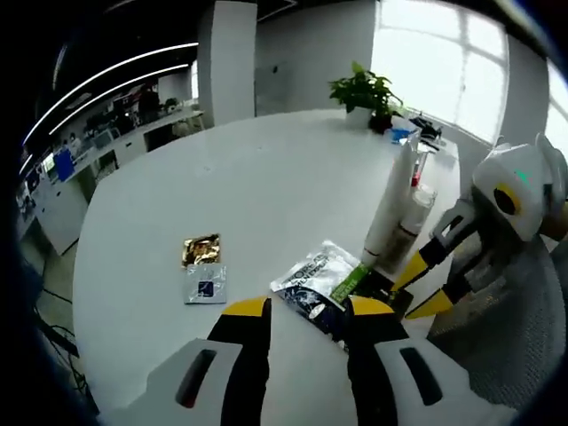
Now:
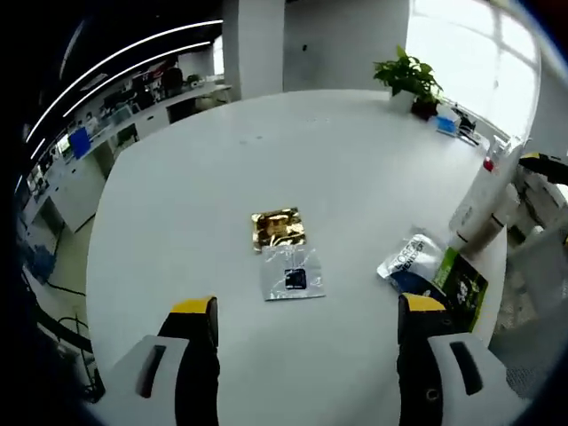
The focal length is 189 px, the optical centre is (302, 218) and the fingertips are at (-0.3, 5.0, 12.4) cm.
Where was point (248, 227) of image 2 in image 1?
[181, 250]
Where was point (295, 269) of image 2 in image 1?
[206, 281]
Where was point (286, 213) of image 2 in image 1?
[209, 238]
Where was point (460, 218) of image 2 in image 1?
[368, 233]
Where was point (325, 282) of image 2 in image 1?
[227, 292]
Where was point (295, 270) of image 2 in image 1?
[206, 282]
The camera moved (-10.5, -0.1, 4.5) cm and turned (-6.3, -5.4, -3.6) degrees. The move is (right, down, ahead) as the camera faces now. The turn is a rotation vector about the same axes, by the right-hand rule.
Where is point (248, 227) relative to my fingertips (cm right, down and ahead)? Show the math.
Match in image 1: (181, 250)
Lens distortion: too large to triangulate
Depth by eye ≈ 23.4 cm
Right of the camera ≈ -6.9 cm
Down from the camera ≈ 1.2 cm
Offset = (right, down, depth) - fingertips = (-6.9, 1.2, 23.4) - (-0.3, 5.0, 12.4) = (-6.6, -3.8, 11.0) cm
Between the fingers? no
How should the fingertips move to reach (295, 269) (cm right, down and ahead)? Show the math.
Match in image 1: (206, 281)
Lens distortion: too large to triangulate
Depth by eye ≈ 19.5 cm
Right of the camera = (x - centre x) · depth / focal length = (295 - 302) · 19.5 / 189 = -0.7 cm
Down from the camera = (y - centre y) · depth / focal length = (269 - 218) · 19.5 / 189 = 5.3 cm
Offset = (right, down, depth) - fingertips = (-0.7, 5.3, 19.5) - (-0.3, 5.0, 12.4) = (-0.4, 0.3, 7.1) cm
Between the fingers? no
